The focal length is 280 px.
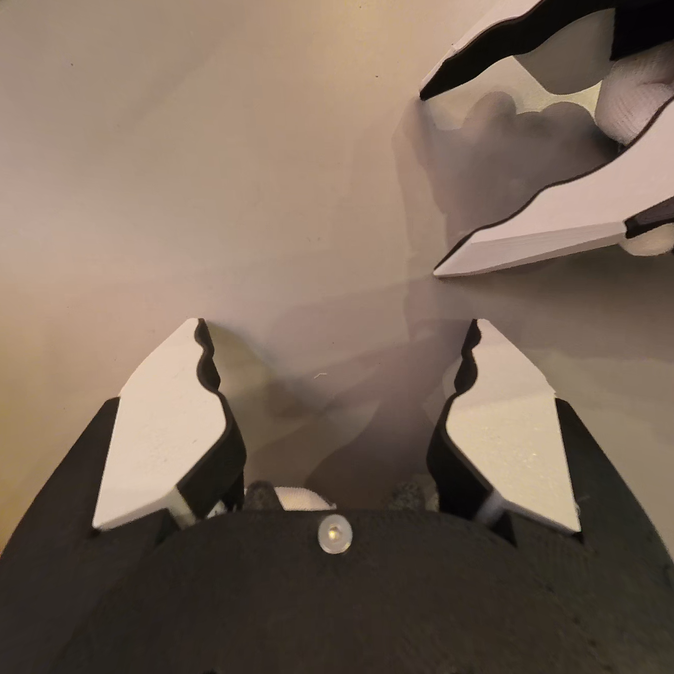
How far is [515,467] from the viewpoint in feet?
0.21

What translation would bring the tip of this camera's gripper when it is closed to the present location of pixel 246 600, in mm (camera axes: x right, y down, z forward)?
(-14, 49, -101)

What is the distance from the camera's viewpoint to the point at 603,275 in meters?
0.14

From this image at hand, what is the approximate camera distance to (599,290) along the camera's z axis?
137 millimetres

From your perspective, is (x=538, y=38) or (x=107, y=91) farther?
(x=107, y=91)

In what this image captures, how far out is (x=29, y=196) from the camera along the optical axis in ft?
0.47

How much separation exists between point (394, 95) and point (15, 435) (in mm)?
250

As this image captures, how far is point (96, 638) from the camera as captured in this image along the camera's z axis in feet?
0.13

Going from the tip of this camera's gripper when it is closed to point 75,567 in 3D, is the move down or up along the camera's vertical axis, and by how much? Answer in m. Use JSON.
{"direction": "down", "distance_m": 0.050}

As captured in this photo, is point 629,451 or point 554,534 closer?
point 554,534

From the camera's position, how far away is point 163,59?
151 millimetres

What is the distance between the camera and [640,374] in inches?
5.22

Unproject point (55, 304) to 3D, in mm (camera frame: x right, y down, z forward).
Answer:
(-137, -16, 138)

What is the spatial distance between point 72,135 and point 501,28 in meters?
0.21

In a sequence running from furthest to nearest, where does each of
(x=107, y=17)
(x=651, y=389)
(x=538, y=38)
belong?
1. (x=107, y=17)
2. (x=651, y=389)
3. (x=538, y=38)

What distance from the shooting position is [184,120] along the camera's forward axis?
5.81 inches

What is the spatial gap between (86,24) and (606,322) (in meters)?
0.31

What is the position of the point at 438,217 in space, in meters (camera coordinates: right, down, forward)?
(0.051, -0.060, 0.142)

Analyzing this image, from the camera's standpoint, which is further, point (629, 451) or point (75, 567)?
point (629, 451)

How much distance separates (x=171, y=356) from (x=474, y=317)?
0.427 ft

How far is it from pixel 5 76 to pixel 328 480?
0.878ft

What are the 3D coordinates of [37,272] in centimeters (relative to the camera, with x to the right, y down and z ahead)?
(-14.8, -3.2, 13.9)

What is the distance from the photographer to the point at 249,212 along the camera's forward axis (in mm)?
143

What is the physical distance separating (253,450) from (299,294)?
7.6 cm

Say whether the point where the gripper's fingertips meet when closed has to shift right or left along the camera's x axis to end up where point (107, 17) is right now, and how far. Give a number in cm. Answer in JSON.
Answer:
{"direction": "left", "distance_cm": 12.5}

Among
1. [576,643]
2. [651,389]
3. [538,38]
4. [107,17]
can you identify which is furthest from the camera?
[107,17]

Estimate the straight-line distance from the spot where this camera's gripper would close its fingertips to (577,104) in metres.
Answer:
0.17
